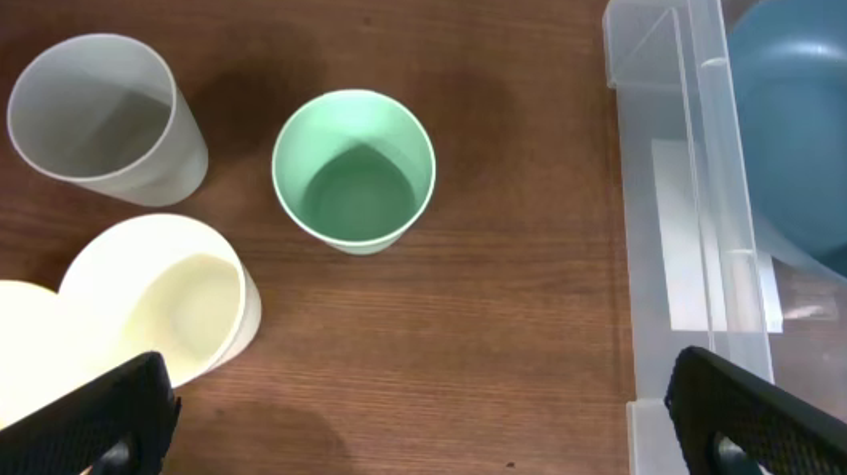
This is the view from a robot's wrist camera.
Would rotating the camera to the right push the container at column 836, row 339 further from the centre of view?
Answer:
No.
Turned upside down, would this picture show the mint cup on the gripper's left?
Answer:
No.
